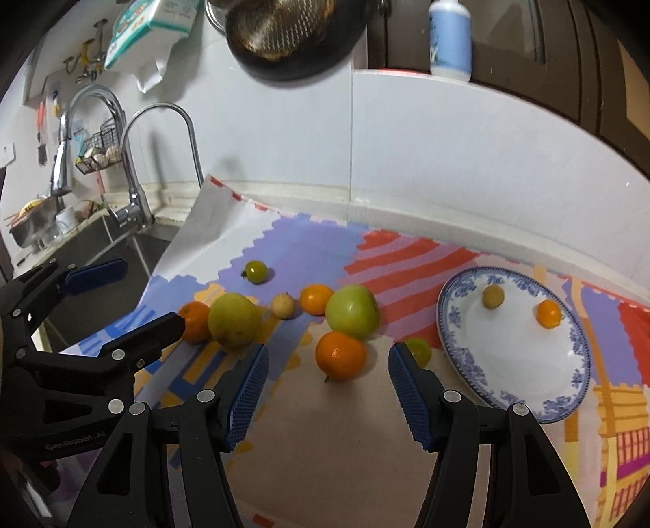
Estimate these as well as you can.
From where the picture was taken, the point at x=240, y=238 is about 14.8in away.
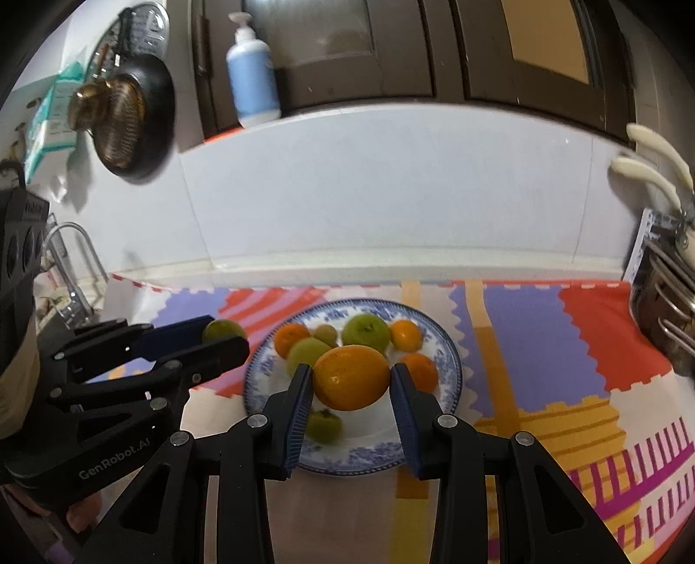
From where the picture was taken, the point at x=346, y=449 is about 7.5in away.
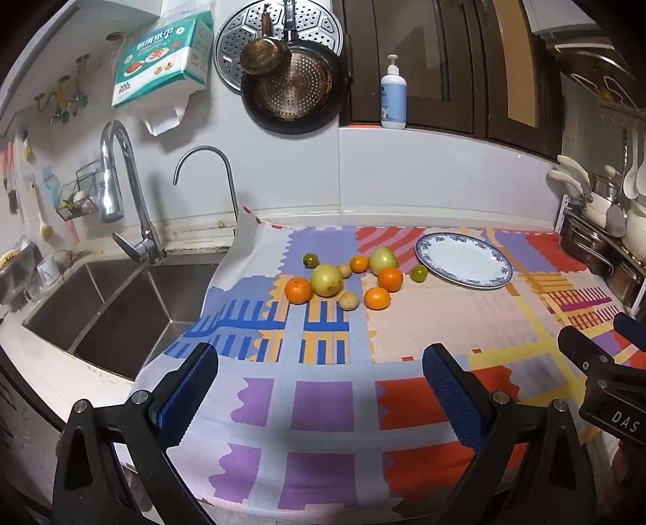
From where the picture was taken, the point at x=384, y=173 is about 20.6in away.
